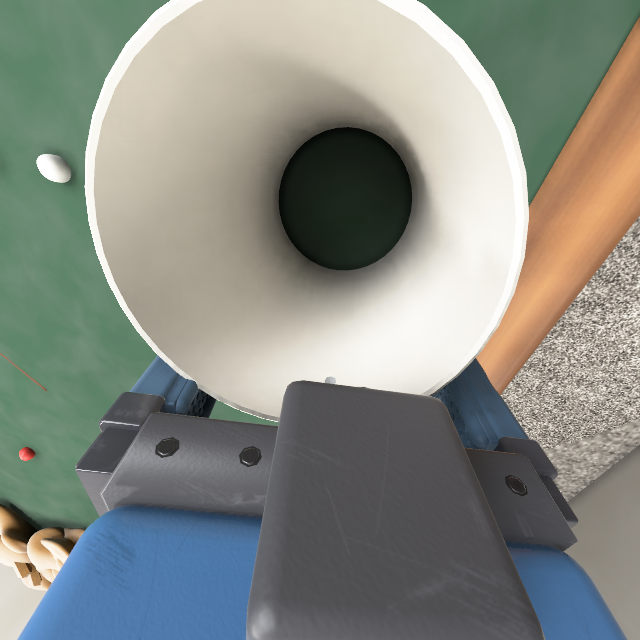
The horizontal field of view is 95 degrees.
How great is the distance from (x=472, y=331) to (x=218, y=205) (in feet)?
0.361

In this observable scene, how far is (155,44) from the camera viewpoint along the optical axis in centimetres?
5.7

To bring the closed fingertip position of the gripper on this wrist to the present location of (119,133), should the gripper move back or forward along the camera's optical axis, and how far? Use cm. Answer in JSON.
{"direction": "back", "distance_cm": 9.0}

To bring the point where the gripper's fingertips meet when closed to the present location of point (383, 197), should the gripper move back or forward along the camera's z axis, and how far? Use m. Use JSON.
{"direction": "forward", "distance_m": 0.022}

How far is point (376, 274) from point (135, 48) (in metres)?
0.145

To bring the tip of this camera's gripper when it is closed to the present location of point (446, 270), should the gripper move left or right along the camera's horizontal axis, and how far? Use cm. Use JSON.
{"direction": "right", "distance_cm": 3.9}

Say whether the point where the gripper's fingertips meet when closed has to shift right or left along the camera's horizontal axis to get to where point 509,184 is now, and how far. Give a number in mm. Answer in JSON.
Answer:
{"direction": "right", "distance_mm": 32}

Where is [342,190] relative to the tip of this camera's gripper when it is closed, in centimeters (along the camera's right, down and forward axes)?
(0.9, -8.3, 2.5)

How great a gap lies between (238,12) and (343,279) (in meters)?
0.144

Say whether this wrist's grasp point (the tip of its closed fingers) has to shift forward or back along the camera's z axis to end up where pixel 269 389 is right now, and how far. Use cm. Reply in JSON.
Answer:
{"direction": "back", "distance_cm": 5.4}

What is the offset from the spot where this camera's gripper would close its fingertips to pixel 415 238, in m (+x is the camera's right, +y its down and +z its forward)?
(0.046, -0.046, -0.002)

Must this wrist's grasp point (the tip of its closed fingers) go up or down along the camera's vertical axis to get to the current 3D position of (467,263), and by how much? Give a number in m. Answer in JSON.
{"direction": "up", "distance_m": 0.019}

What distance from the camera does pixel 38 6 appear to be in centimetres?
16.7

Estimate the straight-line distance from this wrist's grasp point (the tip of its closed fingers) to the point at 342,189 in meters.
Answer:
0.088

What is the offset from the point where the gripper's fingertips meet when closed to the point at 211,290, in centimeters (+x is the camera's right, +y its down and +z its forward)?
(-4.9, -1.5, -3.9)

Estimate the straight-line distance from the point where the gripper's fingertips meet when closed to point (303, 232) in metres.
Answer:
0.076

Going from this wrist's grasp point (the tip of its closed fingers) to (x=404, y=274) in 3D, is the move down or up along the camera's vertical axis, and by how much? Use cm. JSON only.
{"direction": "up", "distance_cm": 2.5}

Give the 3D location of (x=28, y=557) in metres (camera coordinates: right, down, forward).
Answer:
(-0.538, 0.439, 0.543)

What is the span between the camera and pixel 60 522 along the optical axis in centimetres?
51.8

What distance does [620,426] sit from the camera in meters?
1.073
